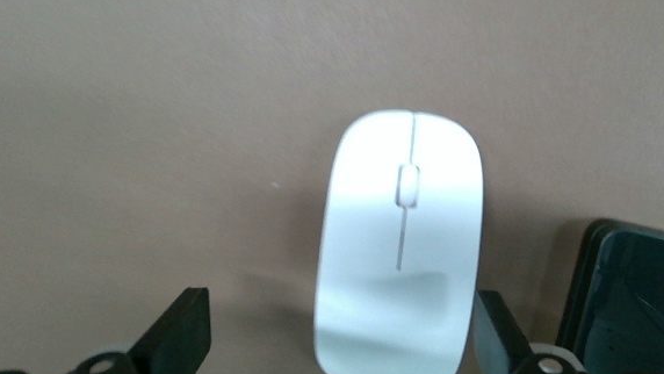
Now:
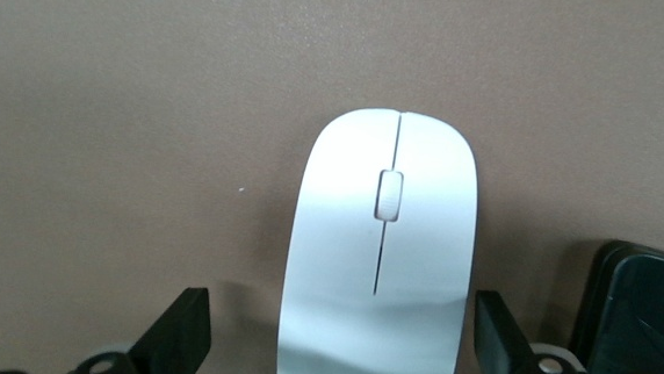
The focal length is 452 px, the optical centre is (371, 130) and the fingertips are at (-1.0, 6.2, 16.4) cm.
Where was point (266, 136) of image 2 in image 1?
[295, 137]
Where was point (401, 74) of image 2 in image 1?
[412, 79]
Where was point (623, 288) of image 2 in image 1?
[609, 260]
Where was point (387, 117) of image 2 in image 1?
[403, 118]
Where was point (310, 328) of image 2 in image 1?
[341, 307]
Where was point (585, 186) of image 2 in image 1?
[575, 172]
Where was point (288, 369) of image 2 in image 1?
[326, 346]
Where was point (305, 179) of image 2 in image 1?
[334, 174]
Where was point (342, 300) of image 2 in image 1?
[370, 279]
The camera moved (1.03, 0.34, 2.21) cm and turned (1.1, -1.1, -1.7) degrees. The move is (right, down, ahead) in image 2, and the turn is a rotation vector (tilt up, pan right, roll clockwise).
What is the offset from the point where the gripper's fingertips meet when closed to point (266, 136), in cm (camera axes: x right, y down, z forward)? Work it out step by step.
In image 1: (295, 137)
Lens distortion: small
Corrected for the turn = (295, 137) rotated by (-1.1, 1.1, 1.7) degrees = (304, 144)
Shift in x = 304 - 266 = 38 px
Pixels from centre = 304 - 371 = -67 px
Depth = (focal length · move right - pixels from centre · move ahead) / shift = (452 · 1.03 - (-67) · 2.21) / 38 = (465.56 - (-148.07)) / 38 = 613.63 / 38 = 16.1 cm
Right of the camera = (x - centre x) · depth / focal length = (266 - 371) · 16.1 / 452 = -3.7 cm
Down from the camera = (y - centre y) · depth / focal length = (136 - 130) · 16.1 / 452 = 0.2 cm
From the fingertips = (right, down, depth) - fingertips = (-3.7, 0.2, 16.1) - (-1.0, 6.2, 16.4) = (-2.7, -6.0, -0.3) cm
Between the fingers? no
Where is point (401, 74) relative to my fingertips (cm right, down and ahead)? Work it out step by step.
In image 1: (412, 79)
Lens distortion: small
Corrected for the turn = (412, 79) rotated by (-1.1, 1.1, 1.7) degrees = (422, 89)
Shift in x = 422 - 401 = 21 px
Pixels from centre = 422 - 371 = 51 px
Depth = (focal length · move right - pixels from centre · move ahead) / shift = (452 · 1.03 - 51 · 2.21) / 21 = (465.56 - 112.71) / 21 = 352.85 / 21 = 16.8 cm
Right of the camera = (x - centre x) · depth / focal length = (401 - 371) · 16.8 / 452 = 1.1 cm
Down from the camera = (y - centre y) · depth / focal length = (74 - 130) · 16.8 / 452 = -2.1 cm
From the fingertips = (right, down, depth) - fingertips = (1.1, -2.1, 16.8) - (-1.0, 6.2, 16.4) = (2.1, -8.3, 0.4) cm
Between the fingers? no
